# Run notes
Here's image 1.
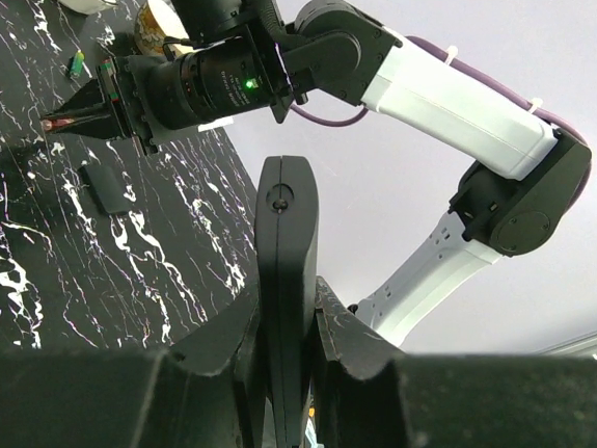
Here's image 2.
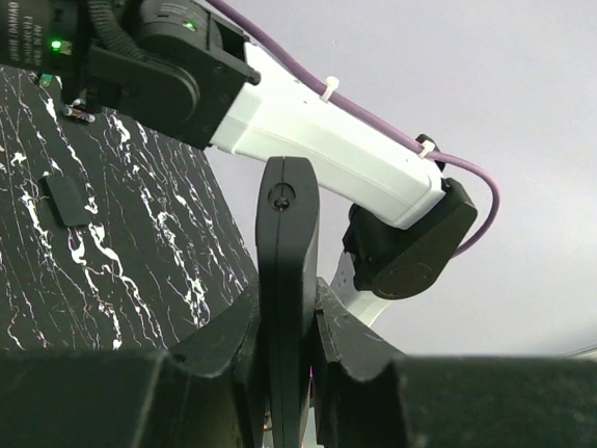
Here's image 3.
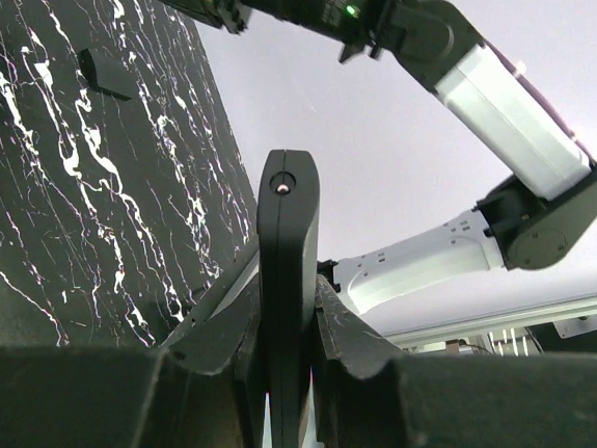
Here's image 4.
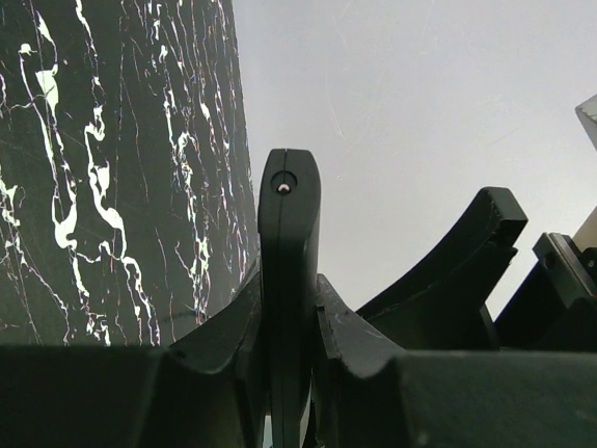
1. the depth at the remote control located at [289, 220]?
about 8.6 cm
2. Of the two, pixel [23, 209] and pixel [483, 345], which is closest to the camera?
pixel [483, 345]
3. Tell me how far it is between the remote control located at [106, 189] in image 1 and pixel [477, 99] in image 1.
about 36.9 cm
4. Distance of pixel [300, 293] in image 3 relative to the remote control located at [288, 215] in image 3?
about 1.8 cm
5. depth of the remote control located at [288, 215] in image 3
about 8.5 cm
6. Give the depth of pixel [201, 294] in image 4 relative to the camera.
about 41.3 cm
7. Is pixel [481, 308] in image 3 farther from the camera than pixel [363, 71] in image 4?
yep
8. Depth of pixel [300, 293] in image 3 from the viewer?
about 8.9 cm
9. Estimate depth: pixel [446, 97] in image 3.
about 35.3 cm
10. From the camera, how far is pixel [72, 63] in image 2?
about 21.0 cm
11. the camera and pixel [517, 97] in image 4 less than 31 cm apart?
nope
